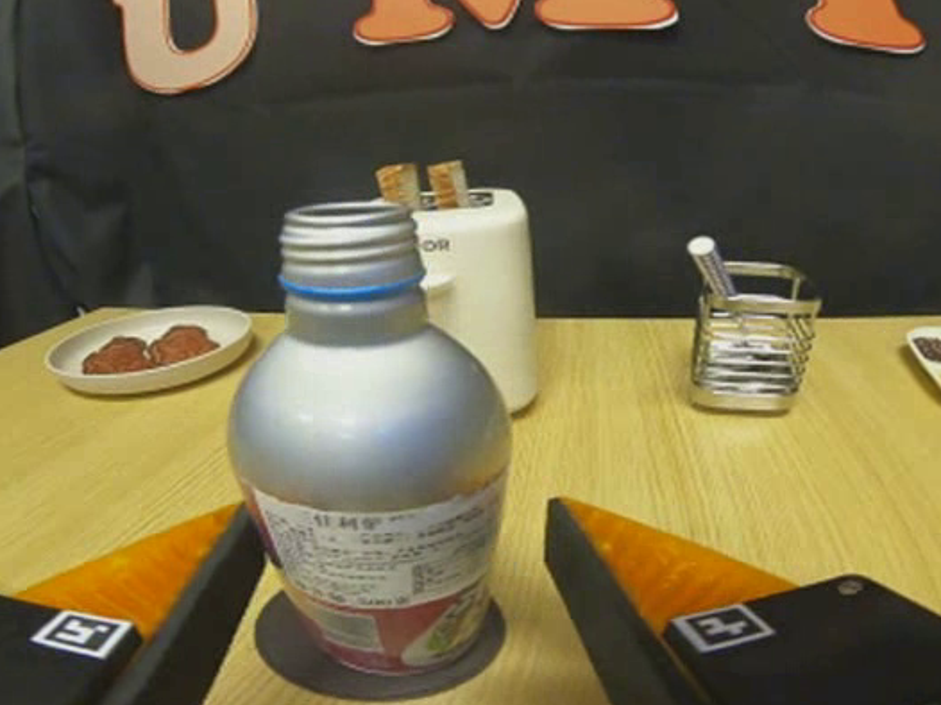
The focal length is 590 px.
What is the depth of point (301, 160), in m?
0.746
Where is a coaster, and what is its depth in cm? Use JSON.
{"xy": [297, 659], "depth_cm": 19.2}
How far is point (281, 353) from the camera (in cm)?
13.5
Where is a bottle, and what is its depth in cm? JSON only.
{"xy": [373, 450], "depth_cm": 12.1}
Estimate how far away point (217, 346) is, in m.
0.568
